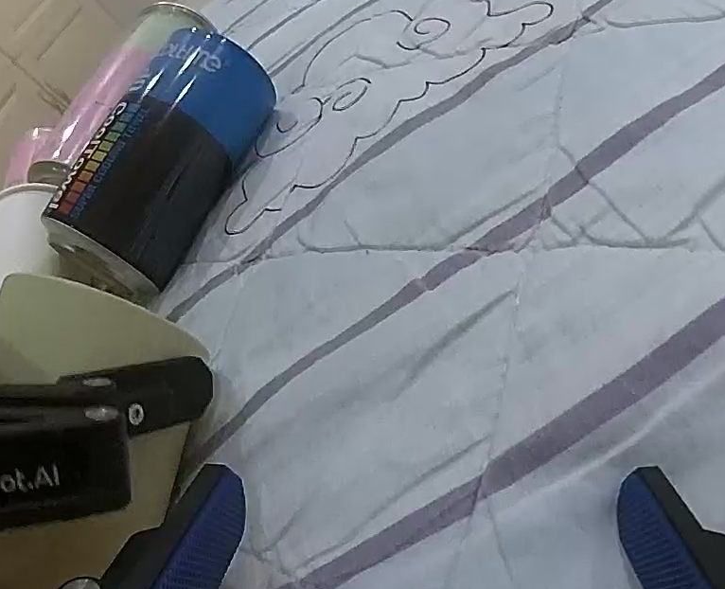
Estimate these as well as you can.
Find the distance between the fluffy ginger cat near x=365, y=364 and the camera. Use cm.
not in this picture
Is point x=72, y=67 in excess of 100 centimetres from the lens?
yes
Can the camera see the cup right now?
yes
